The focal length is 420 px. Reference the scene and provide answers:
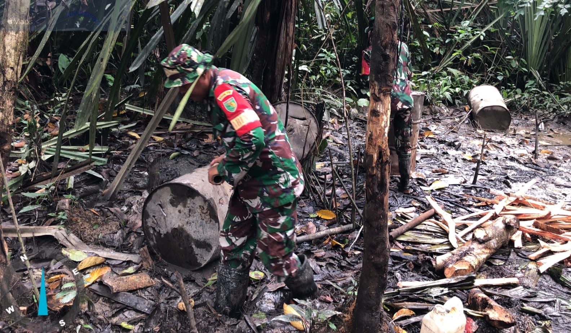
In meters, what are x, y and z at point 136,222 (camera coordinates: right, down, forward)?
(-1.21, 0.45, 3.45)

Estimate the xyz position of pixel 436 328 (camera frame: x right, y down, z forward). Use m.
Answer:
(0.79, 0.84, 2.21)

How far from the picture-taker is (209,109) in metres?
2.22

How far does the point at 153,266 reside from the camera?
3.04m

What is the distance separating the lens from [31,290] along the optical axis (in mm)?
2465

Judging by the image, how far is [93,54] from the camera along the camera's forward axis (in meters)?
5.54

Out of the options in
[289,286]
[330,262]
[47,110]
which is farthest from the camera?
[47,110]

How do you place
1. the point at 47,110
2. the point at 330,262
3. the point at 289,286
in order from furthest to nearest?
the point at 47,110 → the point at 330,262 → the point at 289,286

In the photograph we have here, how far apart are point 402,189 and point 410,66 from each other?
1.28 meters

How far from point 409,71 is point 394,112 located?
0.45 meters

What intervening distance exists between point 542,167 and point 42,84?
655 centimetres

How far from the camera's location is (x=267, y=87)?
4.09 metres

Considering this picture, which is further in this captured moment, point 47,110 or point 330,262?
point 47,110

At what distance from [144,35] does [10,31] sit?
3955mm

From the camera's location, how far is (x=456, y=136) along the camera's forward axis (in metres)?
6.47

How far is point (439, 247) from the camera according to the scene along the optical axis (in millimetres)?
3303

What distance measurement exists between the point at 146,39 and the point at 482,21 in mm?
6961

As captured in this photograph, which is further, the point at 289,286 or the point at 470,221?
the point at 470,221

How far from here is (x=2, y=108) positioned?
190 centimetres

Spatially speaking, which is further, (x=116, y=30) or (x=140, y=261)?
(x=140, y=261)

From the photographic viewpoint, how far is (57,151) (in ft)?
9.73

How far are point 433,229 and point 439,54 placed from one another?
6.18m

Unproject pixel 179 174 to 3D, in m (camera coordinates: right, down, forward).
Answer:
(-1.07, 0.09, 4.27)
